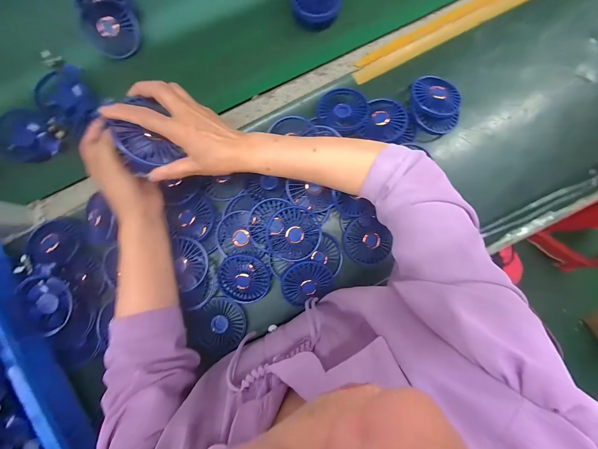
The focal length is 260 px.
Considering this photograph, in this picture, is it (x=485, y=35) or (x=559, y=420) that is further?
(x=485, y=35)

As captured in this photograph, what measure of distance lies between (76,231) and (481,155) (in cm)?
70.9

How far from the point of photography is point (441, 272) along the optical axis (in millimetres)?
221

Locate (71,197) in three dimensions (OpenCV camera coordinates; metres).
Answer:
(-0.400, -0.047, 0.459)

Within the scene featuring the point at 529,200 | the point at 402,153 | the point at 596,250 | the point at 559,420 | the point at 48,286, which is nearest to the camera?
the point at 559,420

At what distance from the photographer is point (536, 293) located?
4.079ft

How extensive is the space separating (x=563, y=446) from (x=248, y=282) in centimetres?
36.9

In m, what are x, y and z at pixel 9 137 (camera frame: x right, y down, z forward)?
(-0.493, -0.149, 0.445)

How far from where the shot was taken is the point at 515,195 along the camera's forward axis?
0.447m

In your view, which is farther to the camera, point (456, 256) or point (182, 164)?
point (182, 164)

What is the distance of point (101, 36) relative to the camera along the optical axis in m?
0.454

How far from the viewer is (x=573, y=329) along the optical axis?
1143 mm

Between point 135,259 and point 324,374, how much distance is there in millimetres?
282

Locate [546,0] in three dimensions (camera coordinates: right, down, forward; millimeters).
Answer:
(436, -395, 461)

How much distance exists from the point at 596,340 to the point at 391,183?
1517 mm

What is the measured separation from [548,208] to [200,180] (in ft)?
1.985

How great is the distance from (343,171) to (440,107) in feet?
0.823

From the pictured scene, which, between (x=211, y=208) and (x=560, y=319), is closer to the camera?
(x=211, y=208)

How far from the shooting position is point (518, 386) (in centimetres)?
15.5

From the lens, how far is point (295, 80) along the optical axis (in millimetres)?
472

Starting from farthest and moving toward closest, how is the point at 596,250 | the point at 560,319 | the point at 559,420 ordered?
the point at 560,319
the point at 596,250
the point at 559,420

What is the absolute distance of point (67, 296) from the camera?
0.396 meters

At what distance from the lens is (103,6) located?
0.443 meters
